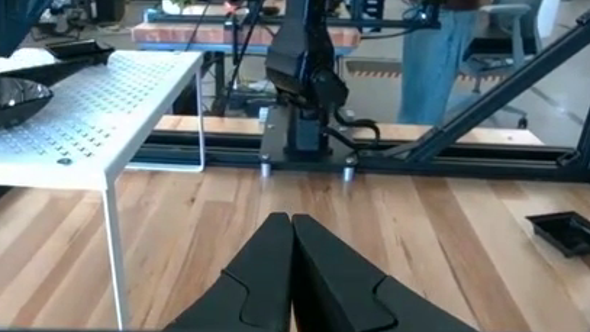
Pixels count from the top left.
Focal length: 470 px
**Question:** How much distance lies between the spot at pixel (264, 229) and the spot at pixel (200, 260), point to point?
[1] 23.3 in [2] 14.7 in
**Answer:** [2]

**Question:** Find the distance between the spot at pixel (131, 192) and the camera.
[1] 22.0 in [2] 11.0 in [3] 15.6 in [4] 31.2 in
**Answer:** [1]

**Question:** Estimate depth: the spot at pixel (3, 289).
[1] 9.4 in [2] 25.8 in [3] 15.6 in
**Answer:** [3]

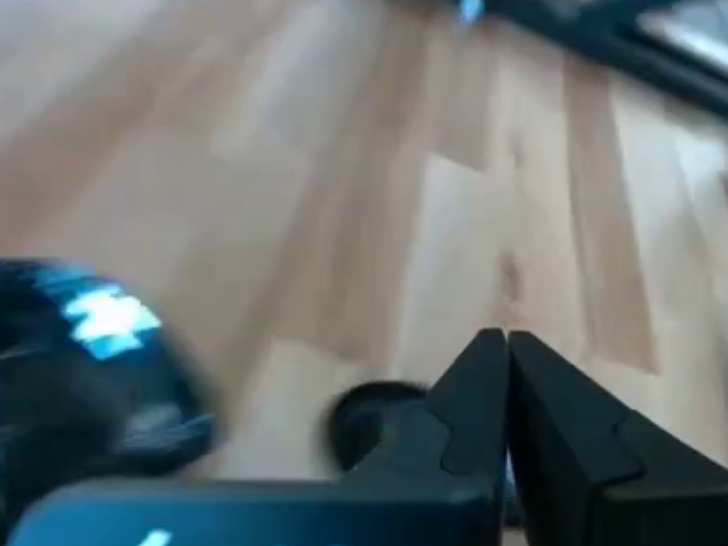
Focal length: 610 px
**Question:** How much distance lies between the spot at pixel (545, 249) and the spot at pixel (94, 12), point to point?
[1] 26.8 in [2] 10.2 in [3] 43.3 in [4] 16.5 in
**Answer:** [2]

**Question:** Find the distance between the spot at pixel (139, 6) and the camera.
[1] 13.3 in [2] 48.1 in [3] 25.3 in
**Answer:** [1]

**Question:** Estimate depth: the spot at pixel (2, 30).
[1] 23.7 in [2] 5.7 in [3] 11.7 in [4] 2.8 in
**Answer:** [3]

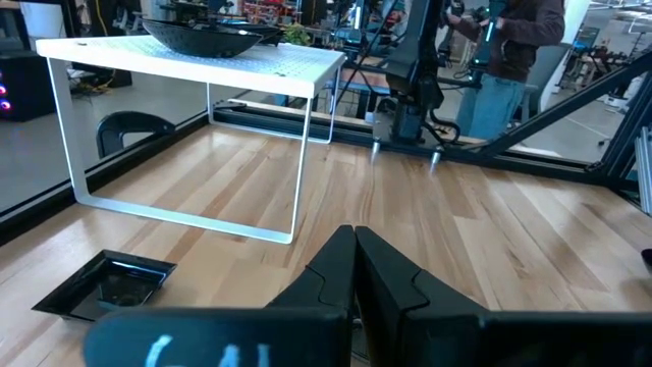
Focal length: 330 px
**Question:** How much distance lies between the spot at pixel (173, 44) and the spot at pixel (583, 149), point to point?
[1] 136.2 in [2] 191.8 in
**Answer:** [1]

**Question:** Find the distance between the spot at pixel (173, 44) and the camera.
[1] 16.7 in [2] 11.7 in
**Answer:** [2]

**Question:** Estimate depth: the spot at pixel (88, 113).
[1] 111.1 in [2] 251.6 in [3] 167.2 in [4] 378.7 in
**Answer:** [1]

